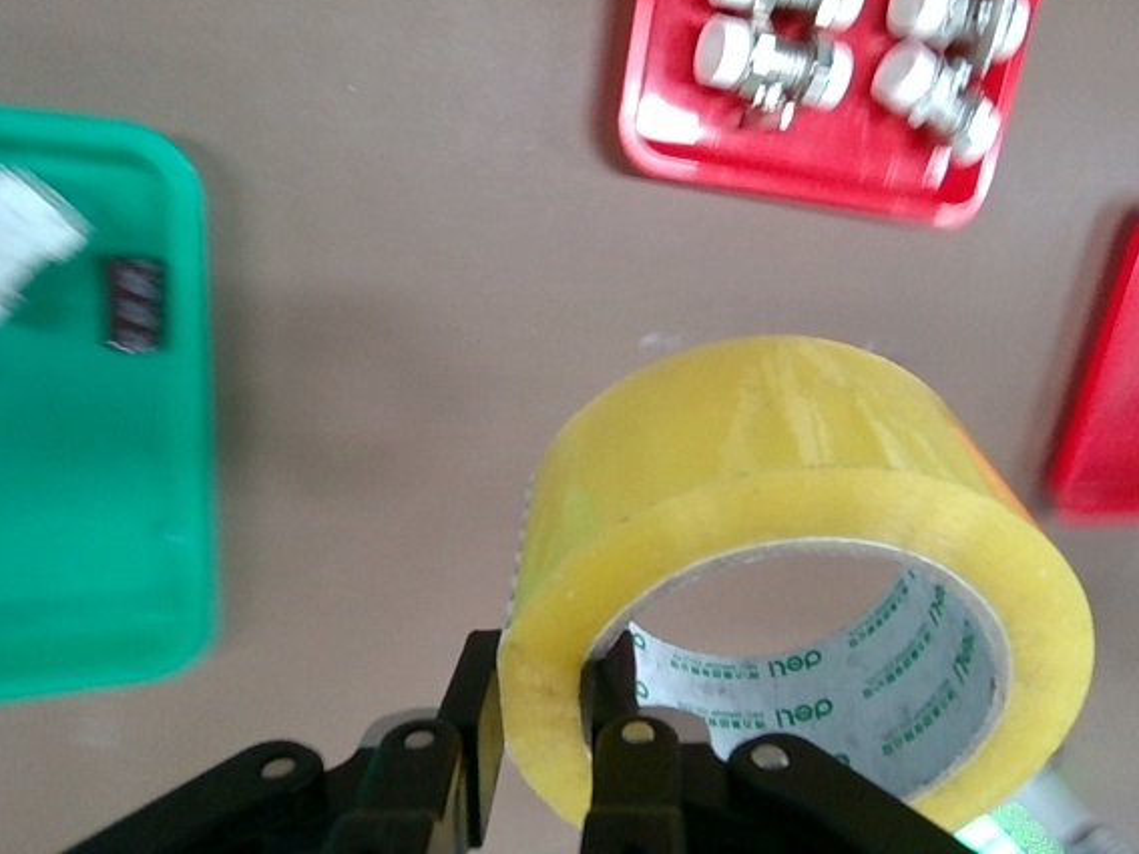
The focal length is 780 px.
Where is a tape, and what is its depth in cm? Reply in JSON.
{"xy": [746, 451], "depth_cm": 12.9}
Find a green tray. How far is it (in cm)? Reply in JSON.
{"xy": [81, 441], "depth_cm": 45.1}
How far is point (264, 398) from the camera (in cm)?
48.4
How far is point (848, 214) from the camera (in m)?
0.611
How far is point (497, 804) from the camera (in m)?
0.649
